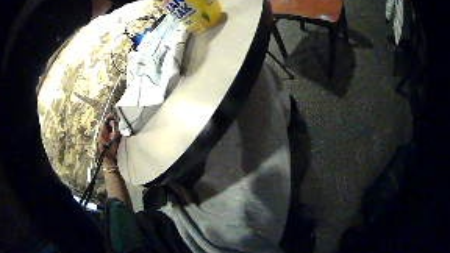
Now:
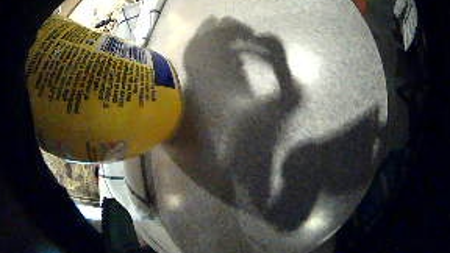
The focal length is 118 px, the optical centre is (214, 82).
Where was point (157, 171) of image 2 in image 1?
[196, 49]
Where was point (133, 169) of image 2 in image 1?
[178, 56]
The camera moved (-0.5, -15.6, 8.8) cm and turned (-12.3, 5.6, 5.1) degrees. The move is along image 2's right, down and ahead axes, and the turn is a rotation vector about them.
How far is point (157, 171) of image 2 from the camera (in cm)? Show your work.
Match in image 1: (196, 49)
Lens distortion: too large to triangulate
Depth: about 7.5 cm
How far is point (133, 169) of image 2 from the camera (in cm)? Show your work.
Match in image 1: (178, 56)
Lens distortion: too large to triangulate
Depth: about 7.9 cm
